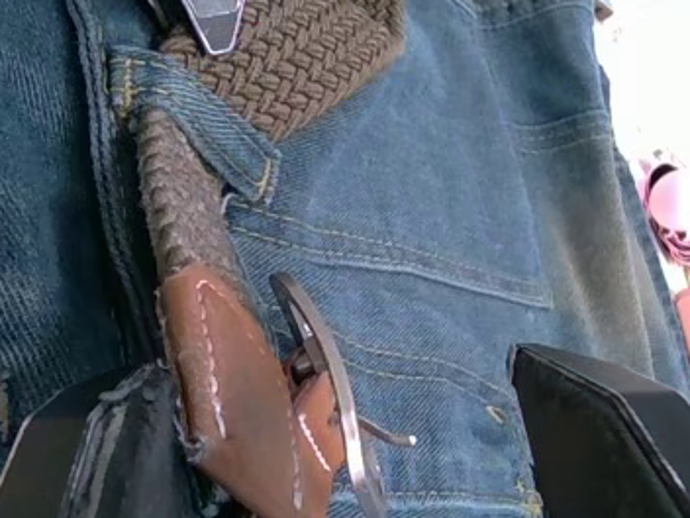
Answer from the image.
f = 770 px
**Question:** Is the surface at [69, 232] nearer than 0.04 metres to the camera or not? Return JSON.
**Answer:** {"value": false}

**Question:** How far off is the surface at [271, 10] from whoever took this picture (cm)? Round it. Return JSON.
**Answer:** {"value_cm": 16}

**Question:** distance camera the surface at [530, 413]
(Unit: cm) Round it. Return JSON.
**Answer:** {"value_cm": 10}

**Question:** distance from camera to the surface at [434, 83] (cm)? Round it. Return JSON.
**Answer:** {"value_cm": 27}

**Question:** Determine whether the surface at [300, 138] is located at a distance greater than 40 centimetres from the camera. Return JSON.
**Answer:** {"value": false}

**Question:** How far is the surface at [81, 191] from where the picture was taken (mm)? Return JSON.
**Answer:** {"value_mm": 113}

